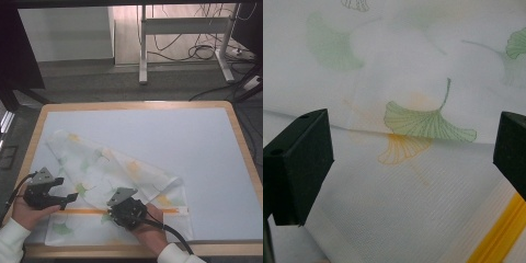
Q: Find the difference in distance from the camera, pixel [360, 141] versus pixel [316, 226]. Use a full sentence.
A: Subtracting the depth of pixel [316, 226] from that of pixel [360, 141] gives 2.4 cm.
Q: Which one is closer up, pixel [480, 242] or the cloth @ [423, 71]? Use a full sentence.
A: In this photo, of pixel [480, 242] and the cloth @ [423, 71], the one closer to the camera is pixel [480, 242].
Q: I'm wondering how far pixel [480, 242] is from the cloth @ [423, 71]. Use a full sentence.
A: A straight line from the cloth @ [423, 71] to pixel [480, 242] would be 11.2 cm long.
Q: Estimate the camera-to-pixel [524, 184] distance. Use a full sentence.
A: Pixel [524, 184] is at a depth of 8.6 cm.
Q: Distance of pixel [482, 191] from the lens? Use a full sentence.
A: Looking through the camera, pixel [482, 191] is about 12.7 cm away.
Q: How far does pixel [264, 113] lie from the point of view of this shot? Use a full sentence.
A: The range from the camera to pixel [264, 113] is 14.3 cm.
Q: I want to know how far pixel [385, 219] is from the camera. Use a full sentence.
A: The range from the camera to pixel [385, 219] is 11.6 cm.
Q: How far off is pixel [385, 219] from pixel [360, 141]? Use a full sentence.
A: A string stretched from pixel [360, 141] to pixel [385, 219] would measure 4.5 cm.
